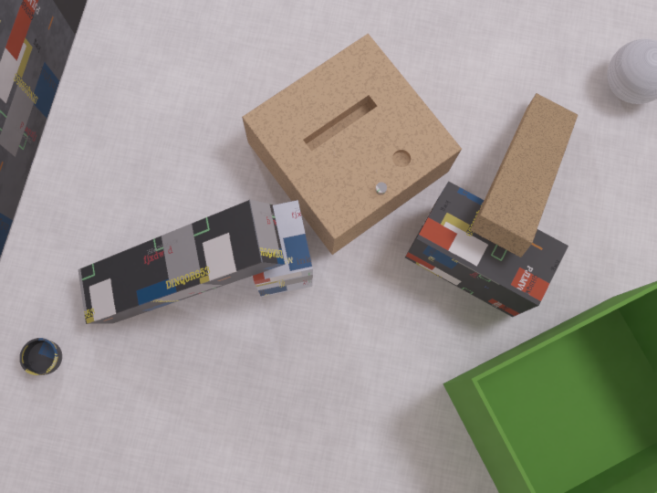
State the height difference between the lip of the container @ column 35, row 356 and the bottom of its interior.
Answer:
Approximately 12 millimetres.
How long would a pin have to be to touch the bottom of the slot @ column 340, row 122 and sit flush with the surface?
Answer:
Approximately 15 millimetres.
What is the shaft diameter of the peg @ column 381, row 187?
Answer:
Approximately 9 millimetres.
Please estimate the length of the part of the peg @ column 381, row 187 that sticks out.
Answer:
Approximately 6 millimetres.
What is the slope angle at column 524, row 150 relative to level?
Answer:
Approximately 30°.
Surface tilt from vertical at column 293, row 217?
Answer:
Approximately 90°.
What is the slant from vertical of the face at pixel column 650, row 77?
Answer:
Approximately 53°.
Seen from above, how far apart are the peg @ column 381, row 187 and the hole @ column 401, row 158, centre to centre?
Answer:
Approximately 32 millimetres.
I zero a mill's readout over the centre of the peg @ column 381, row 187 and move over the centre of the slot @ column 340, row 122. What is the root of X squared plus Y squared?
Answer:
Approximately 66 millimetres.
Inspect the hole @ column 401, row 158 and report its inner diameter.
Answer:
Approximately 15 millimetres.
